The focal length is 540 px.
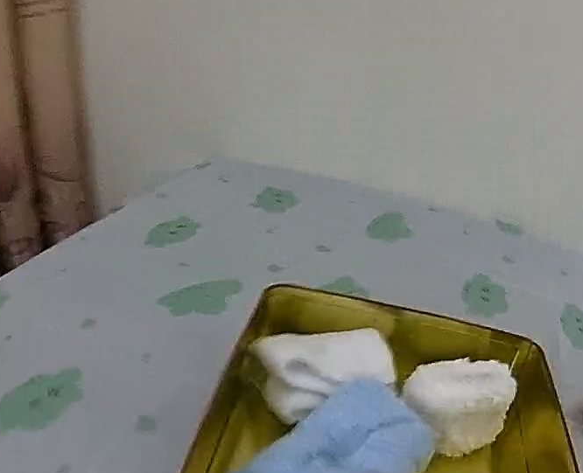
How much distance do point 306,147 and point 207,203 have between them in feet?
0.547

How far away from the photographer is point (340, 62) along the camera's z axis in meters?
0.612

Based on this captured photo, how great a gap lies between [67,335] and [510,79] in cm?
49.9

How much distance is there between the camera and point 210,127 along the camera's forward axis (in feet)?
2.363

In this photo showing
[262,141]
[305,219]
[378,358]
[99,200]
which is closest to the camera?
[378,358]

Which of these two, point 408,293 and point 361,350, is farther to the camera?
point 408,293

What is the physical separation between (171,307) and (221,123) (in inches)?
15.04

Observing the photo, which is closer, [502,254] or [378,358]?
[378,358]

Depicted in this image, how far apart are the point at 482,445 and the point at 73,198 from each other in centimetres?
72.9

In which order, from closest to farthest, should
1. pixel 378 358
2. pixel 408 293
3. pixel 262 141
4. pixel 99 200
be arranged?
pixel 378 358 < pixel 408 293 < pixel 262 141 < pixel 99 200

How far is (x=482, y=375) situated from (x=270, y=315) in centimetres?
13.0

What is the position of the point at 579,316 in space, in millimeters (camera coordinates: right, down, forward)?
(264, 60, 440)

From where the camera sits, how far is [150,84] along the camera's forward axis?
72.9 centimetres

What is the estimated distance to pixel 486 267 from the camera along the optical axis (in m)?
0.497

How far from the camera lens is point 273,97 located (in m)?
0.664

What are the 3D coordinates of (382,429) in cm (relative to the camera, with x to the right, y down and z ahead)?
(4.5, 9.2, 24.4)

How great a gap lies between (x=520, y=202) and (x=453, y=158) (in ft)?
0.298

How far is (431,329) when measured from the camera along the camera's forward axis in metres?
0.321

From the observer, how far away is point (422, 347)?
32.4cm

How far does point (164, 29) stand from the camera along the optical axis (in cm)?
68.4

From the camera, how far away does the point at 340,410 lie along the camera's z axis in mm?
251

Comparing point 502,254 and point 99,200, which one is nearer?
point 502,254

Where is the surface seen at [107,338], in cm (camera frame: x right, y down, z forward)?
(-12.6, 6.7, 34.7)
